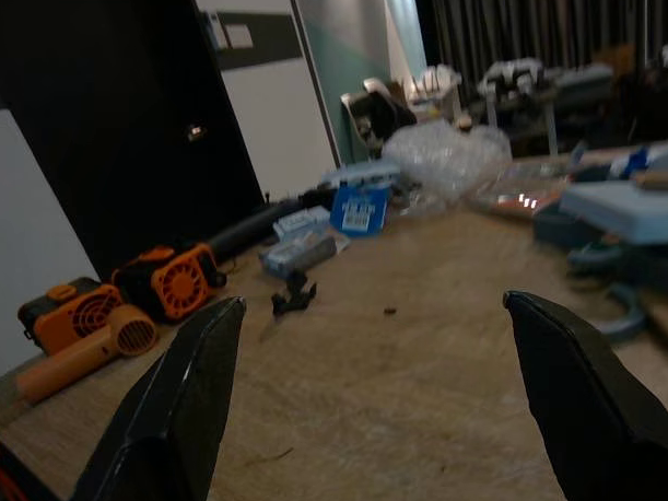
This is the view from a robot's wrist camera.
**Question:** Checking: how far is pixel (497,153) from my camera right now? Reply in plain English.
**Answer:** It's roughly 64.6 cm from the lens.

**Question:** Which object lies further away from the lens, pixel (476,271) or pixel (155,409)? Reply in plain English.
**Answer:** Pixel (476,271) is further away.

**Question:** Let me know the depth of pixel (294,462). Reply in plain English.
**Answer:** About 26.3 cm.

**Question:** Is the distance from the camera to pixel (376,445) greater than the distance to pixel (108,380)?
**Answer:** No

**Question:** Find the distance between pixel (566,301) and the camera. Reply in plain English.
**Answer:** 32.8 cm from the camera.

